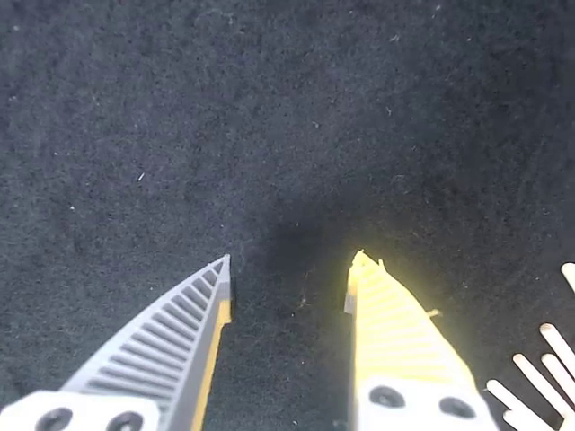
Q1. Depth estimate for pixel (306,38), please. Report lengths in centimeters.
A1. 12.1

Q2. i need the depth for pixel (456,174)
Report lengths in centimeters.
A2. 14.0

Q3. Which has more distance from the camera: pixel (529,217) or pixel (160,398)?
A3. pixel (529,217)

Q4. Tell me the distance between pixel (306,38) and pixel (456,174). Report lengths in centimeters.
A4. 6.8

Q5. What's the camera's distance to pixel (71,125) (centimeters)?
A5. 12.8

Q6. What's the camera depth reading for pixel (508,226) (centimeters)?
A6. 14.8

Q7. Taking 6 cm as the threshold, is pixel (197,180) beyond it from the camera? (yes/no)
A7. yes

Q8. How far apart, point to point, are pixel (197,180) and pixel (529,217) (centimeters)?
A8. 11.8

